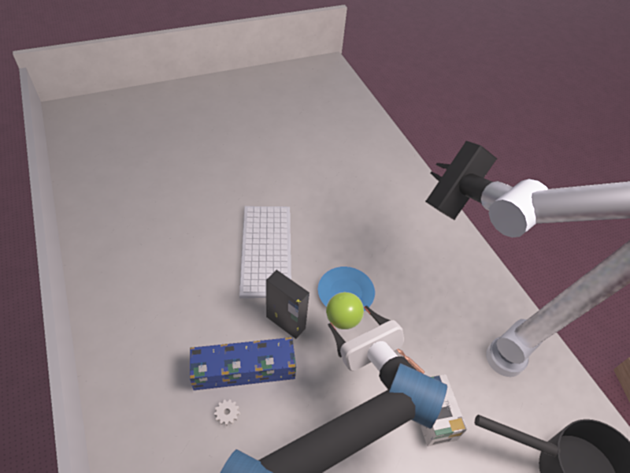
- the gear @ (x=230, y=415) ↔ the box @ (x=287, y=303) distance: 26 cm
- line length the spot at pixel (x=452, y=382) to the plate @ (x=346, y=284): 35 cm
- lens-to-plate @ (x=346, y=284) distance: 130 cm
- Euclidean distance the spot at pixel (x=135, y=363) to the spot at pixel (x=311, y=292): 45 cm
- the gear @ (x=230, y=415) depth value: 106 cm
